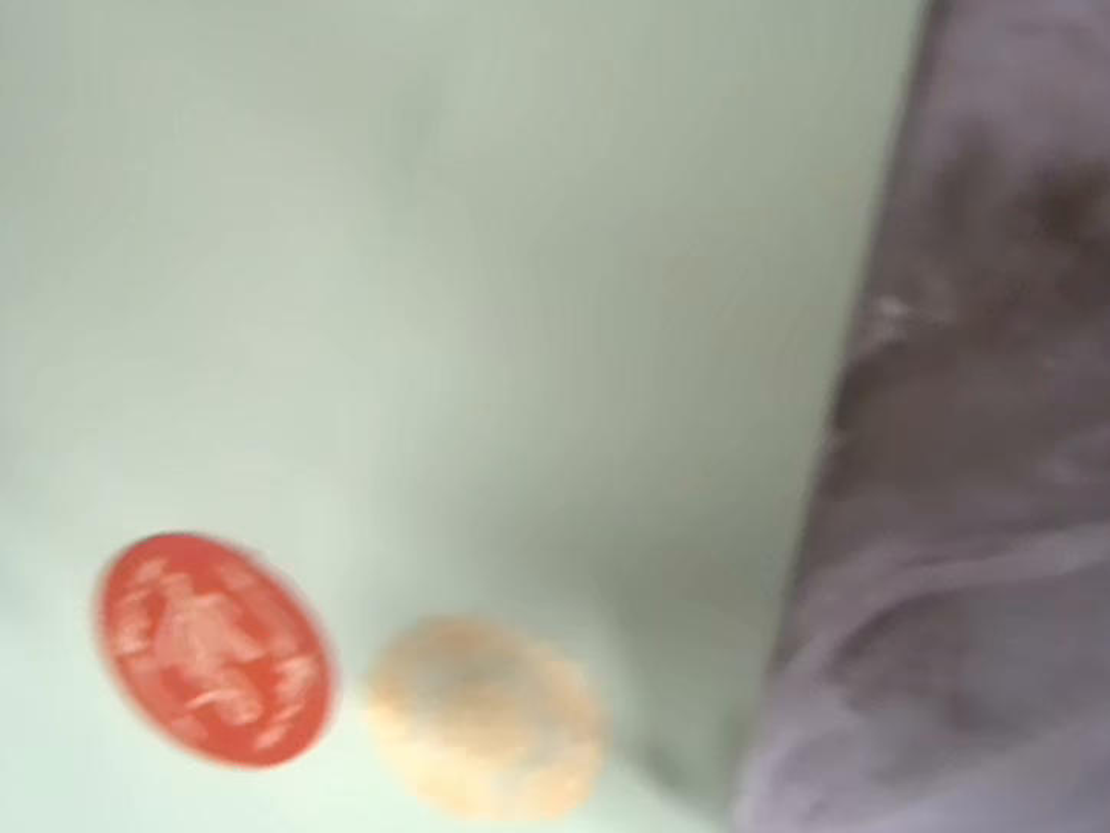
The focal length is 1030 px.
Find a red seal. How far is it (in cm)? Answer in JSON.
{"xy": [206, 626], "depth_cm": 12.1}
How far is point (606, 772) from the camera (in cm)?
11.3
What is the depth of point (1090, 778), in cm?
9.7
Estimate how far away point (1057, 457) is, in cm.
8.7
